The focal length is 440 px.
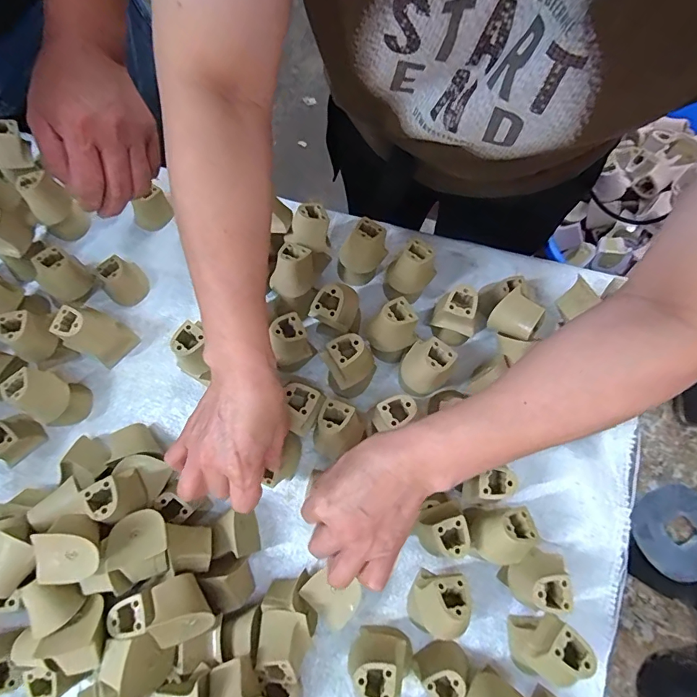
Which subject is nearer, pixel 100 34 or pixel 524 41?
pixel 524 41

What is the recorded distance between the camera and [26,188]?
0.450 metres

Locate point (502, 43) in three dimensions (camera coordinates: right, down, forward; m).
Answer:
(0.087, -0.173, 0.250)

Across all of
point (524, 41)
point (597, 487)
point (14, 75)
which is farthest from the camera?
point (14, 75)

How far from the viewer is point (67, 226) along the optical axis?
1.624ft

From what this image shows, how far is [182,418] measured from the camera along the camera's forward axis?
0.451m

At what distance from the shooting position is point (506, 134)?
0.280 meters

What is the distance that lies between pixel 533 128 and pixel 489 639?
1.347 ft

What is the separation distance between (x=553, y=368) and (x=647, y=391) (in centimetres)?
5.0

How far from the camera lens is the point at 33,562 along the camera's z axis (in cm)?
33.8

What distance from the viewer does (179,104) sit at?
0.861 feet

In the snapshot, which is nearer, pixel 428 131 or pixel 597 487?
pixel 428 131

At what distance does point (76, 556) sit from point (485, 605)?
1.135 feet

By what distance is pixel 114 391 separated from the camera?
46.0 centimetres

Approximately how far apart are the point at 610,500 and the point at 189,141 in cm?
46.2

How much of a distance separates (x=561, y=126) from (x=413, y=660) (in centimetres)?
42.0

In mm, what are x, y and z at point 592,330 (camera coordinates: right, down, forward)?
(146, -11, 265)

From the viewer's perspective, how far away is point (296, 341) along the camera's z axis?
1.351 ft

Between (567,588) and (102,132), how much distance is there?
51.9 cm

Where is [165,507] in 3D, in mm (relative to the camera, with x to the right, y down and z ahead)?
(-163, 142, 394)

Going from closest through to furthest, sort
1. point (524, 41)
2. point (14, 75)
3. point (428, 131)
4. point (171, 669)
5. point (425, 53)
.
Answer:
point (524, 41), point (425, 53), point (428, 131), point (171, 669), point (14, 75)

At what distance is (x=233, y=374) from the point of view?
319 mm

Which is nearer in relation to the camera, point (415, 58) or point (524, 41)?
point (524, 41)
